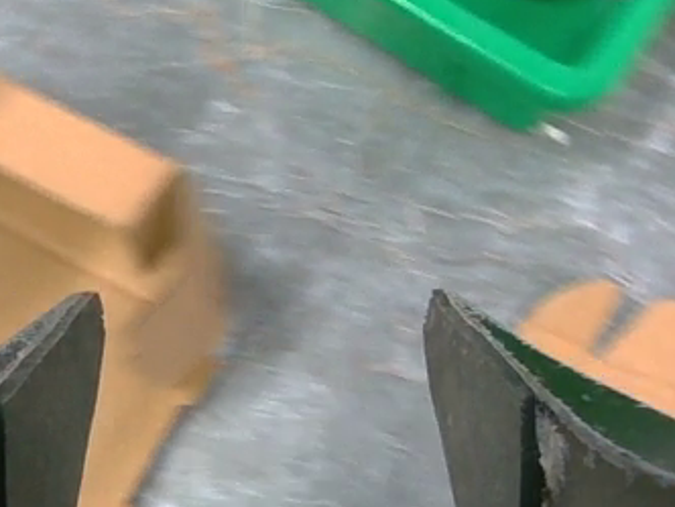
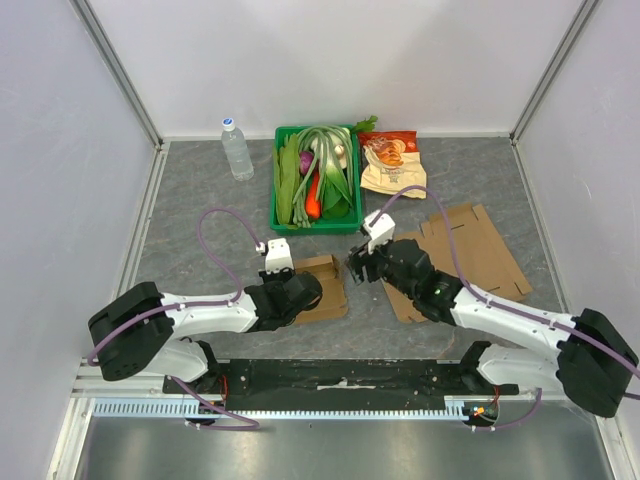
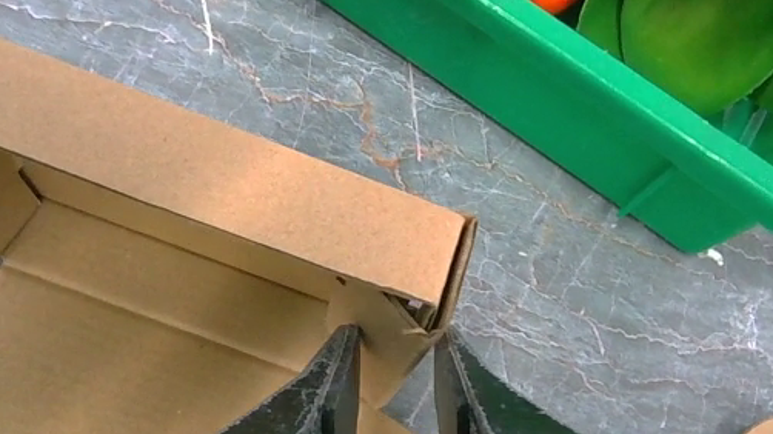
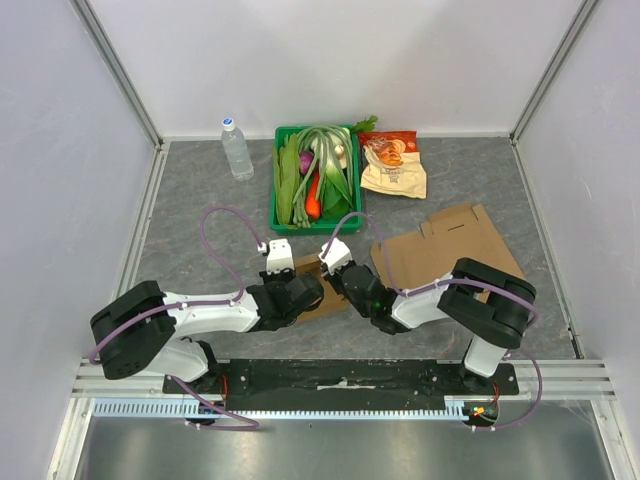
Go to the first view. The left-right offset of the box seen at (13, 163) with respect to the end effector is sixty-seven millimetres to the left.
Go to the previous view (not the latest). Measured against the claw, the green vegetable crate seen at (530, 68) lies right.
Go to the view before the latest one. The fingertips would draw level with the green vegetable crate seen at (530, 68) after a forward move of ninety-five millimetres.
